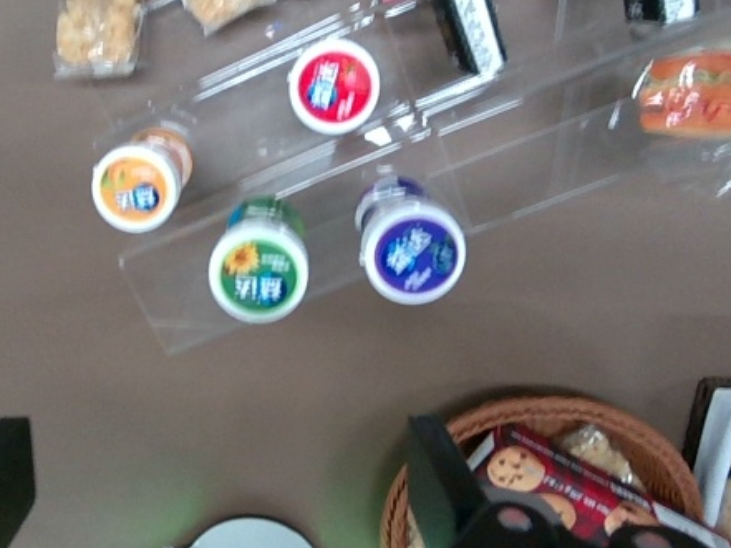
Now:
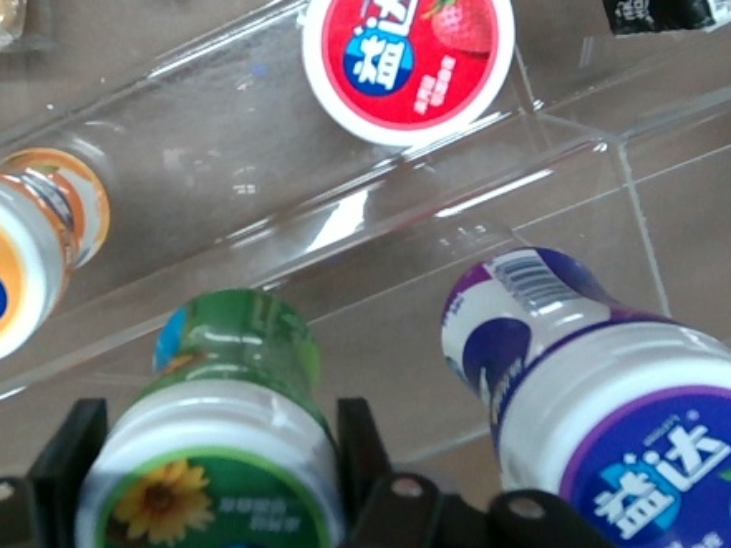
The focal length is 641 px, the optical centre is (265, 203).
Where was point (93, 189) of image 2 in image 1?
[184, 150]
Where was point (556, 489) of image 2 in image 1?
[373, 252]
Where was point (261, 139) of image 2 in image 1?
[273, 122]
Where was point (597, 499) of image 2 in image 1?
[387, 255]
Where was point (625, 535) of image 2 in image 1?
[397, 272]
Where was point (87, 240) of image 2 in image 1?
[184, 175]
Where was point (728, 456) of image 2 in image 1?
[430, 240]
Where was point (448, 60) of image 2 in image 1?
[351, 95]
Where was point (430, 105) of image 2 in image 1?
[344, 114]
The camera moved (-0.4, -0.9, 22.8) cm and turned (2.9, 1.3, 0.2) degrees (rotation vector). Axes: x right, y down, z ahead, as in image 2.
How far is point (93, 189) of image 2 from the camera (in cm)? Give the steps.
Same point in image 1: (184, 150)
Lens distortion: small
With the camera's turn undone = (184, 150) rotated by (-2.9, -1.3, -0.2) degrees = (169, 183)
Shift in x = 169 - 93 = 76 px
Pixels from centre = 169 - 265 = -96 px
Depth = (focal length * move right - pixels from centre * move ahead) / shift = (641 * (-0.4) - (-96) * 22.8) / 76 = (-256.4 - (-2188.8)) / 76 = 1932.4 / 76 = 25.4 cm
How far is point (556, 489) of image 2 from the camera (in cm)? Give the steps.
Same point in image 1: (373, 252)
Lens distortion: small
With the camera's turn undone = (373, 252) rotated by (-2.9, -1.3, -0.2) degrees = (359, 284)
Shift in y = 284 - 489 = -205 px
Pixels from centre = 284 - 203 = 81 px
Depth = (focal length * move down - pixels from centre * move ahead) / shift = (641 * (-0.9) - 81 * 22.8) / (-205) = (-576.9 - 1846.8) / (-205) = -2423.7 / (-205) = 11.8 cm
